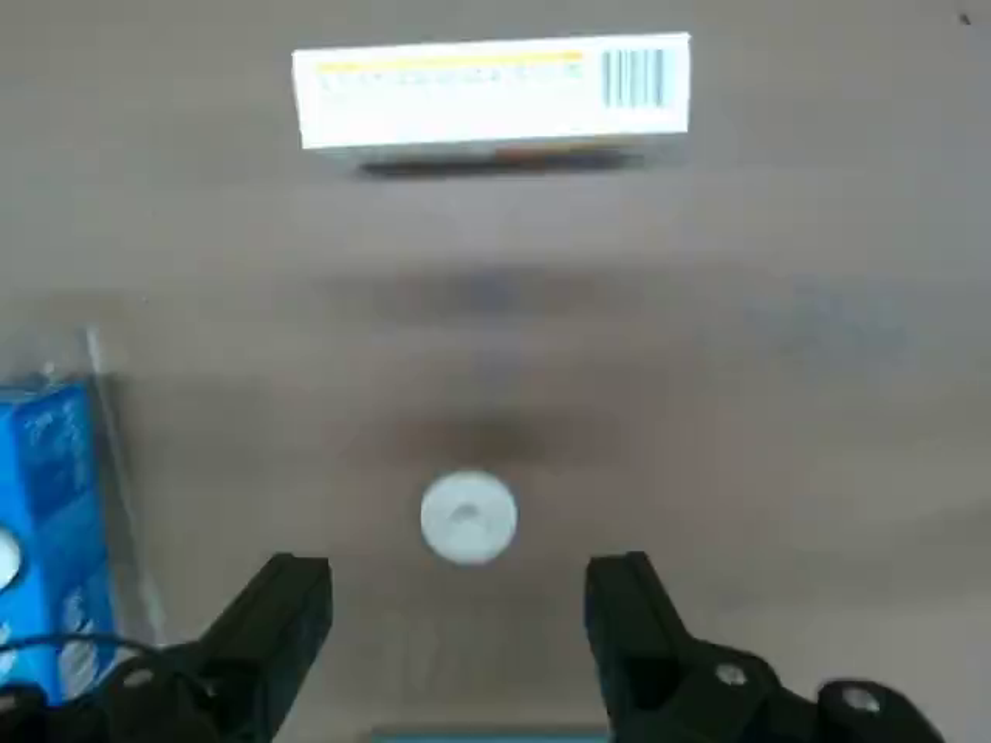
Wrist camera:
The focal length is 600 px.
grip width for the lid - 61 mm
